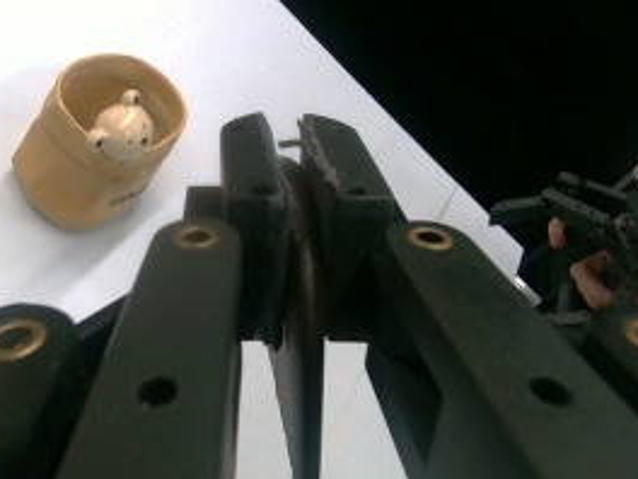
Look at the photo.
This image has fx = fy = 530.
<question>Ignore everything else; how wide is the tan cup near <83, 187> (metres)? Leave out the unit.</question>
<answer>0.067</answer>
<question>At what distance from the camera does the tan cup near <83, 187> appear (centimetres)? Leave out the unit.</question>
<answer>28.4</answer>
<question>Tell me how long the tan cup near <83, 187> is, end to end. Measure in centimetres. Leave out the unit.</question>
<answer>10.6</answer>
